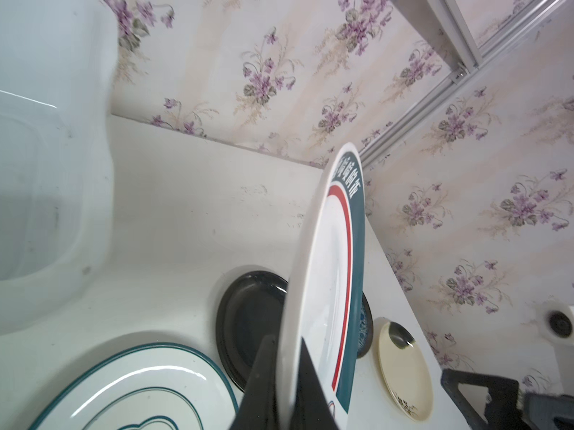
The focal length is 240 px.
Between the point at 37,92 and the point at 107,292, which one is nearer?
the point at 107,292

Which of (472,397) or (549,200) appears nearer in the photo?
(472,397)

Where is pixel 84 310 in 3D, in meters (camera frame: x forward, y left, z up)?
(0.235, 0.199, -0.088)

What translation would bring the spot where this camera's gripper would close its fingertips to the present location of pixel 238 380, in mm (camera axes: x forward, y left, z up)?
(178, 53, -124)

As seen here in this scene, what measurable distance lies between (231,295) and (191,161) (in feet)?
0.74

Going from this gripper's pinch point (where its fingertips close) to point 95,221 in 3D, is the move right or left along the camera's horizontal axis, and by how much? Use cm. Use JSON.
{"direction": "left", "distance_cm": 11.6}

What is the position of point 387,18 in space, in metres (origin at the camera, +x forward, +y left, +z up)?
(0.447, -0.187, 0.342)

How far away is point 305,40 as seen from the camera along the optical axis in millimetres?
429

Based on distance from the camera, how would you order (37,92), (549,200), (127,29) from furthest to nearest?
(549,200), (127,29), (37,92)

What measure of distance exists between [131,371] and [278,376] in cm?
23.2

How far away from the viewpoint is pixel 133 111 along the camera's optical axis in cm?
39.9

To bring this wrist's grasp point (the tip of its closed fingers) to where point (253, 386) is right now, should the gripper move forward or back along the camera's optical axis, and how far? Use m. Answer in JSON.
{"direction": "back", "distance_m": 0.026}

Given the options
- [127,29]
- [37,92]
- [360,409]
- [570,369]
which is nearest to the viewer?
[570,369]

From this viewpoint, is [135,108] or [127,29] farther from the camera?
[135,108]

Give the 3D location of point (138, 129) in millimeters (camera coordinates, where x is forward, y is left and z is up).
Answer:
(378, 236, 126)

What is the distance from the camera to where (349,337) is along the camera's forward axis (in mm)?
203

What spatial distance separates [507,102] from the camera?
1.803 feet

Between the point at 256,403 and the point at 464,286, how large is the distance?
71.0 centimetres

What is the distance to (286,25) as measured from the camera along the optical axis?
0.40 meters

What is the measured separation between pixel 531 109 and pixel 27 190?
860 mm

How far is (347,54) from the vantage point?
47.9cm

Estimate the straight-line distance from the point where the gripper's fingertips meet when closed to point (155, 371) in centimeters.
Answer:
21.3

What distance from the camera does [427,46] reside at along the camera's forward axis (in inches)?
20.56

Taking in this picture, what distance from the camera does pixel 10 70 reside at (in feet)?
0.88

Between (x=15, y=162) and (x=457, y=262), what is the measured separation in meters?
0.82

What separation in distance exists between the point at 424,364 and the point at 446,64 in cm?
64.3

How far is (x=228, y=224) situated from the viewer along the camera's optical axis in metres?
0.39
